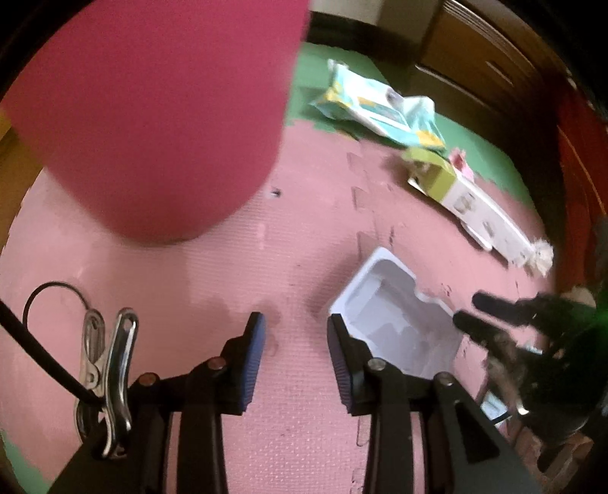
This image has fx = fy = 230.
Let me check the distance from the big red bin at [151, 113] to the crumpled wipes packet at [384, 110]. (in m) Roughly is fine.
0.33 meters.
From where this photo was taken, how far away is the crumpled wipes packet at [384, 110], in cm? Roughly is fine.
28 centimeters.
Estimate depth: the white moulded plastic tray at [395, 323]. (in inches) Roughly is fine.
7 inches.
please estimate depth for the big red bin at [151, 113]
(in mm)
66 millimeters.
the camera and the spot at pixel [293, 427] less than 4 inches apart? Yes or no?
No.
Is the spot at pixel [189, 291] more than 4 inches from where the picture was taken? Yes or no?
Yes.
